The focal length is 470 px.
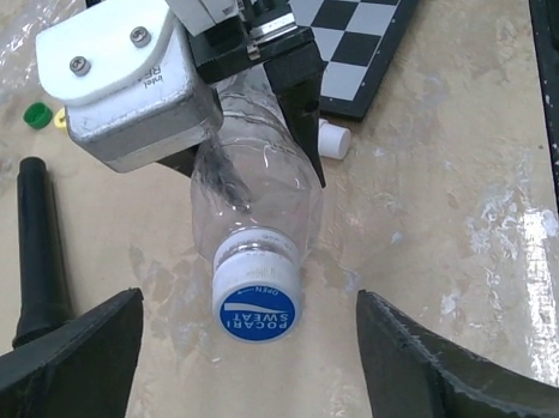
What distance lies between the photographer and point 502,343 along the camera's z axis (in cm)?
29.4

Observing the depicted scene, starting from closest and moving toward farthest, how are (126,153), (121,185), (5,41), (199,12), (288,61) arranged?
(199,12)
(126,153)
(288,61)
(121,185)
(5,41)

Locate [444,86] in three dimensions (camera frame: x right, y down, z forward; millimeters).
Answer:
(137, -102, 393)

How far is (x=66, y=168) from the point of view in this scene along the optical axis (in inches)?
19.12

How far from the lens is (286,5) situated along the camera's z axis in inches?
7.19

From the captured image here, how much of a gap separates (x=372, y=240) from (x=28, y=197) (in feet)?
1.07

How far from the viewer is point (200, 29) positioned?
126mm

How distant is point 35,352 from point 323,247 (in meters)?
0.28

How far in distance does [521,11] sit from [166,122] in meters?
0.39

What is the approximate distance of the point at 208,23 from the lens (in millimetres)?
124

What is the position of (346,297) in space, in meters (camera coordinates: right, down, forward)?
(0.048, 0.064, 0.338)

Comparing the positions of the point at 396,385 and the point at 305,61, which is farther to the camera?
the point at 305,61

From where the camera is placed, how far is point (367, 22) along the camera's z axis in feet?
1.39

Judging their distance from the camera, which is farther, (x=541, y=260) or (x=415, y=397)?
(x=541, y=260)

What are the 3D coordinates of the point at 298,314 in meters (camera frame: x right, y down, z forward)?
(0.006, 0.035, 0.155)

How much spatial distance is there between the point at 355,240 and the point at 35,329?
0.830ft

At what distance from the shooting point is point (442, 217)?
13.53 inches

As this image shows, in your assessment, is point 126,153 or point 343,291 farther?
point 343,291

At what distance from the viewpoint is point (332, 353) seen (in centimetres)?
32.2

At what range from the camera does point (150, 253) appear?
15.97 inches

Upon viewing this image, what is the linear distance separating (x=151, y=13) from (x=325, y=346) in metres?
0.26

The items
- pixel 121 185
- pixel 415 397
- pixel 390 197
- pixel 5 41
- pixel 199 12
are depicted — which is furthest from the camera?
pixel 5 41

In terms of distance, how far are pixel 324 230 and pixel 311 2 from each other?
232mm
